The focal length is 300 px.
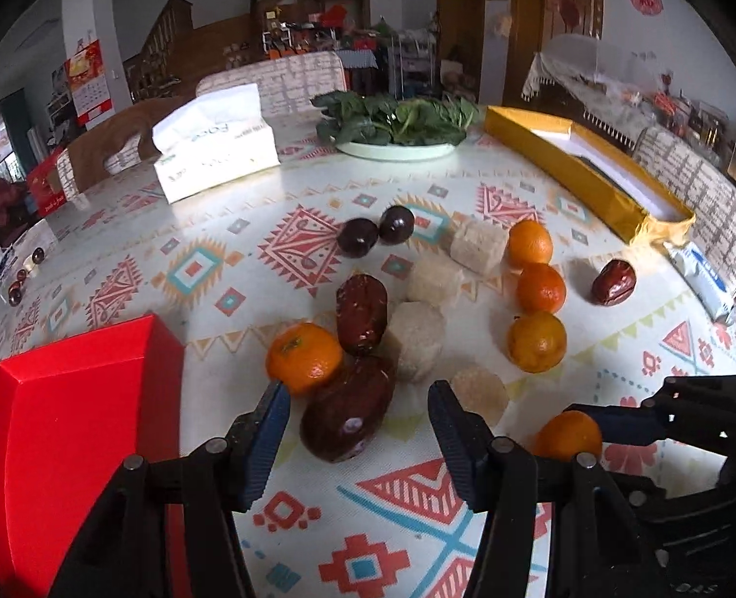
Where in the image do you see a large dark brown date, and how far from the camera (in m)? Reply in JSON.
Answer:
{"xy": [346, 411], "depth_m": 0.105}

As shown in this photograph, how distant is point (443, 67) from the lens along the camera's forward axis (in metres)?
2.762

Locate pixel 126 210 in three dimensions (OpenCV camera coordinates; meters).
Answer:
(-0.329, -0.125, 0.297)

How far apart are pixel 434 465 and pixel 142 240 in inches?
12.69

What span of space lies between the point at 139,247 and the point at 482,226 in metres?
0.309

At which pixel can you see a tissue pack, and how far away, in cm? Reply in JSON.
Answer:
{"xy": [215, 146], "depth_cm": 26.2}

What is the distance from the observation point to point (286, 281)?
0.635 feet

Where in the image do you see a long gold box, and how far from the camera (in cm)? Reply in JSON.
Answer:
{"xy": [603, 185], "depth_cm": 22.8}

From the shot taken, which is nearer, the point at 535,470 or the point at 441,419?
the point at 535,470

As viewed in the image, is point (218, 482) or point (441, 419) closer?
point (218, 482)

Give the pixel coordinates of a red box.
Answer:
(69, 409)

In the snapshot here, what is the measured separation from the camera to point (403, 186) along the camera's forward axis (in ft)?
0.897

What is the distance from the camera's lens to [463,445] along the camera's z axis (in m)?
0.076

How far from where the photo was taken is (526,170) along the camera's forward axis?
31.4cm

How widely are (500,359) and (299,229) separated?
0.575 feet

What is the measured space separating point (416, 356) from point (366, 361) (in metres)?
0.022

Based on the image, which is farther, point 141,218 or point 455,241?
point 141,218

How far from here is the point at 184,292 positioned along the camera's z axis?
191 millimetres

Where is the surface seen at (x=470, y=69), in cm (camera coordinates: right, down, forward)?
(113.1, -249.4, 240.2)

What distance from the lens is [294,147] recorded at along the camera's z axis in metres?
0.359

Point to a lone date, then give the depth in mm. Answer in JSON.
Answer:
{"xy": [613, 282], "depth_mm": 157}

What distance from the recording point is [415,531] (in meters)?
0.098
